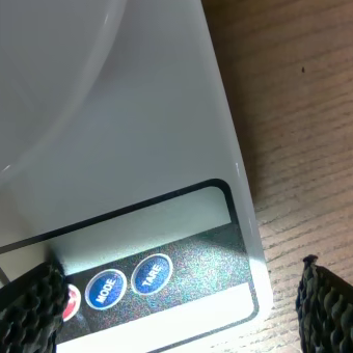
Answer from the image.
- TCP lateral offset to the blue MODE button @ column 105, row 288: left by 22 millimeters
